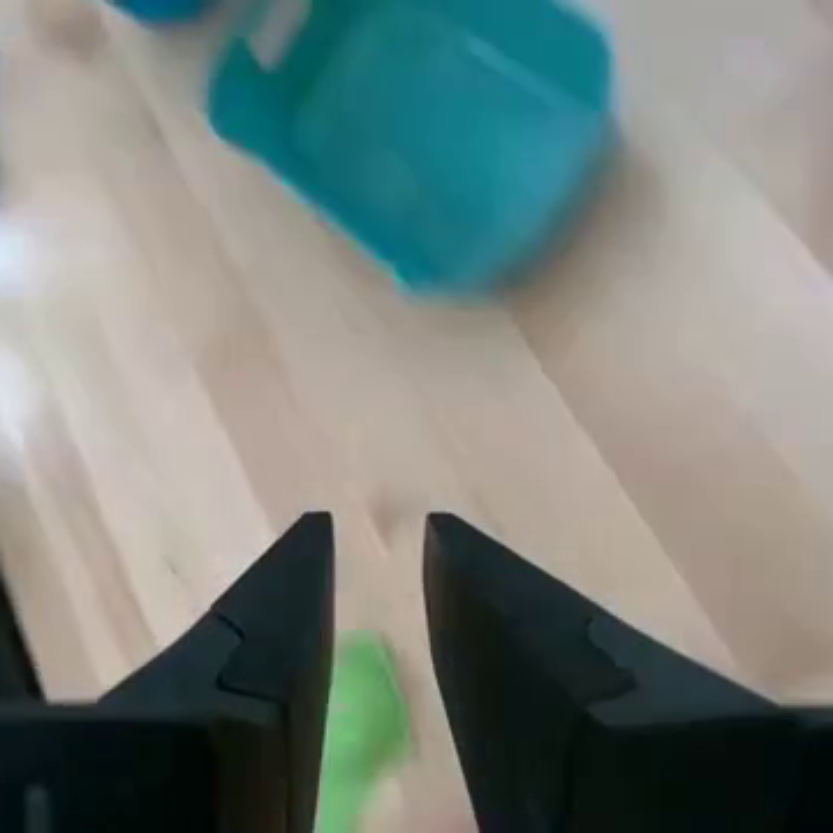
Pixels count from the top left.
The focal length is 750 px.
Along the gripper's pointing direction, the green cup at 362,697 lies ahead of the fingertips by 15 centimeters.
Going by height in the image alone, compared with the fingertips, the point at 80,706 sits lower.
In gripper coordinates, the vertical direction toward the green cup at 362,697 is down.
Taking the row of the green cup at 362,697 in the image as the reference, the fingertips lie above it.
